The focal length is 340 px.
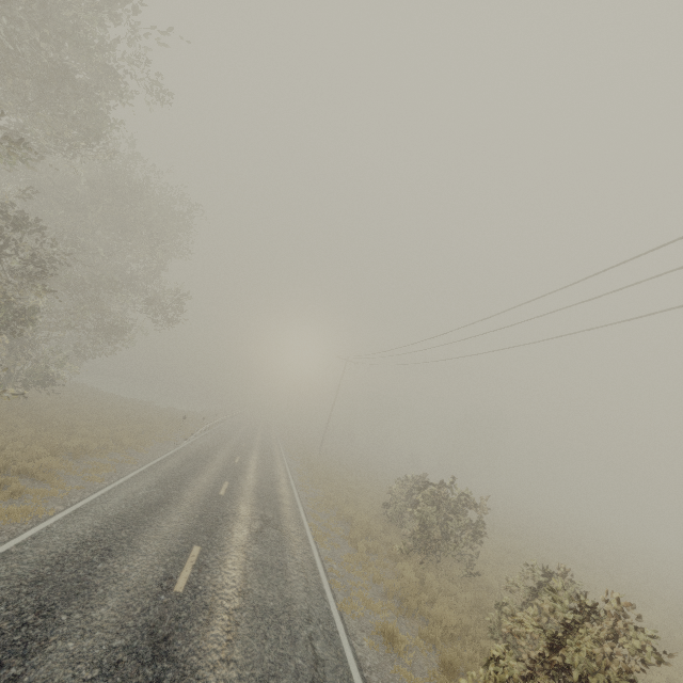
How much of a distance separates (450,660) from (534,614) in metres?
2.73

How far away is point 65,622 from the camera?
547cm

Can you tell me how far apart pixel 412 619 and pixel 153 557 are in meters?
6.93

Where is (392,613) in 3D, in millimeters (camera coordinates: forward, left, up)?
(9289, -1379, -7388)

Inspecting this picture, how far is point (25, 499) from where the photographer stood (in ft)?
31.5

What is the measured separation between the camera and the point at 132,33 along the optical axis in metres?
12.5

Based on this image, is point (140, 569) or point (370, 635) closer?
point (140, 569)

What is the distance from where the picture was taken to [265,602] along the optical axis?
762 centimetres

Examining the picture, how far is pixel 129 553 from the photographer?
7.95 m

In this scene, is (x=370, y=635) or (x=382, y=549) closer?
(x=370, y=635)

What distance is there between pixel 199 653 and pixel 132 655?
39.2 inches

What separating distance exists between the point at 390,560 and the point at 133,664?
10215mm

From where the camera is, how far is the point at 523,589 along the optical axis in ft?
30.0

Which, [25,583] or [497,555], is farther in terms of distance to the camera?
[497,555]

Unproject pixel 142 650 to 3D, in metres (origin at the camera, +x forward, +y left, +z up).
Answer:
(5.35, 3.12, -4.84)

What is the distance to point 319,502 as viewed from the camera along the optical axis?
18828mm

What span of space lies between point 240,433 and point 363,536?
24.9 metres

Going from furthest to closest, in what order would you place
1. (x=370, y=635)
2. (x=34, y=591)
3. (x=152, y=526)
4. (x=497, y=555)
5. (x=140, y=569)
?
(x=497, y=555)
(x=152, y=526)
(x=370, y=635)
(x=140, y=569)
(x=34, y=591)

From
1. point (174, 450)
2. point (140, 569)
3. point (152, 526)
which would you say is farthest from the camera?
point (174, 450)

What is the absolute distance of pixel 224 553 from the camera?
364 inches

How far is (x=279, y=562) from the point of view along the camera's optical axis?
9.73 metres

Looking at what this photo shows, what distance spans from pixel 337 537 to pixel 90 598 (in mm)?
9631
